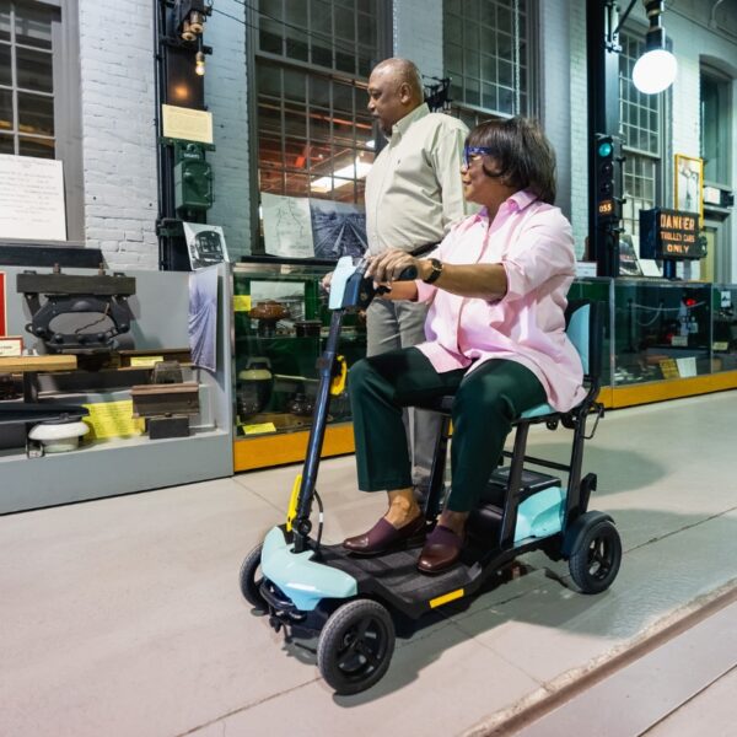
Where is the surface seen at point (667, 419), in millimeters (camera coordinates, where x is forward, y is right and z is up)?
(4102, 2084, -355)

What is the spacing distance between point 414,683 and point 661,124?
8321mm

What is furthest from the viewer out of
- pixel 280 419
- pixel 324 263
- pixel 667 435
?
pixel 324 263

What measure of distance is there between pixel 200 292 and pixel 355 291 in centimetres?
191

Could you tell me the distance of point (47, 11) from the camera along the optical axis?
3.81m

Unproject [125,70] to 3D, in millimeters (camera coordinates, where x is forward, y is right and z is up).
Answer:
(3855, -1589, 1951)

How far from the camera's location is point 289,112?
4820 millimetres

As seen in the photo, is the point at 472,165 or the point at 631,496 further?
the point at 631,496

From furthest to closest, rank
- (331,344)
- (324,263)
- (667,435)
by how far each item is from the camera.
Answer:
(324,263)
(667,435)
(331,344)

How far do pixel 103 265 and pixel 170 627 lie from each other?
2.77 metres

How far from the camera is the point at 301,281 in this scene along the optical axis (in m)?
3.09

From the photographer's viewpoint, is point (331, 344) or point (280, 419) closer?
point (331, 344)

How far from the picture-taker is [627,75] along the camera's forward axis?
734cm

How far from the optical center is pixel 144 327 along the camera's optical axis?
10.7 feet

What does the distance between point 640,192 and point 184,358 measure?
668cm

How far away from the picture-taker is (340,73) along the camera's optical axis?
503 cm

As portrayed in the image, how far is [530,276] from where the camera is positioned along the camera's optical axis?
1.34m

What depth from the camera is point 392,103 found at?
82.0 inches

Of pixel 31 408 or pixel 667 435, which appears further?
pixel 667 435

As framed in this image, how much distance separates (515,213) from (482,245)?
0.12m

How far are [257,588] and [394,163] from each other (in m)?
1.48

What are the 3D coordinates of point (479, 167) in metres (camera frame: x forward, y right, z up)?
(1.52, 0.29, 0.52)

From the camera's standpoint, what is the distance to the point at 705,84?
8.52m
